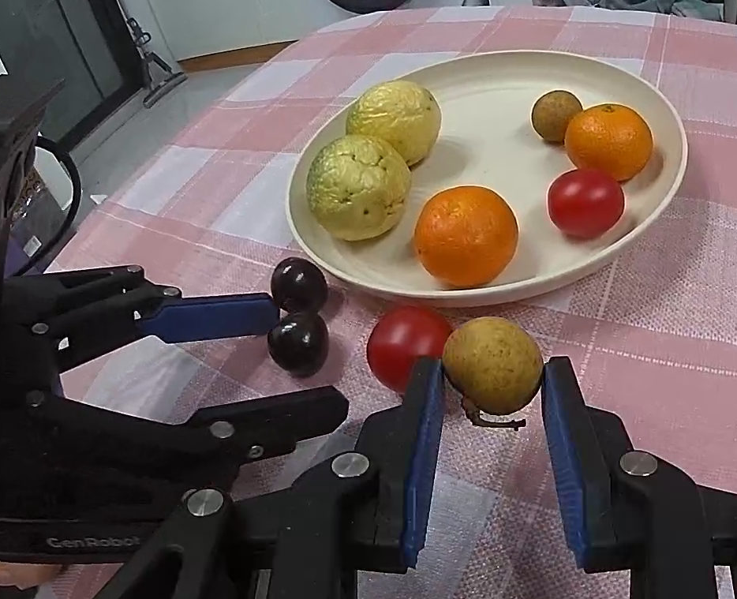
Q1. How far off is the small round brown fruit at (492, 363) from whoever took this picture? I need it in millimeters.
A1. 111 mm

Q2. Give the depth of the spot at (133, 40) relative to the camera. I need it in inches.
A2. 76.7 in

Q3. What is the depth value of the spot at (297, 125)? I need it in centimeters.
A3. 34.3 cm

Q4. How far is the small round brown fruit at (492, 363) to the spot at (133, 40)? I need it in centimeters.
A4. 254.3 cm

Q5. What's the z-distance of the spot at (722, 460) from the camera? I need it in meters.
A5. 0.115 m

